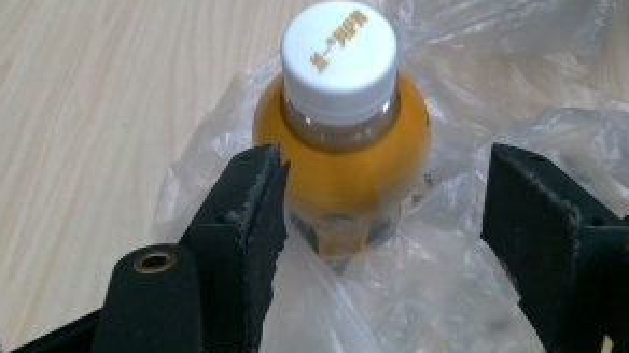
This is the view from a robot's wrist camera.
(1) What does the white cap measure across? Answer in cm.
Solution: 2.7 cm
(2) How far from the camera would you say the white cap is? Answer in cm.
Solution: 11.5 cm
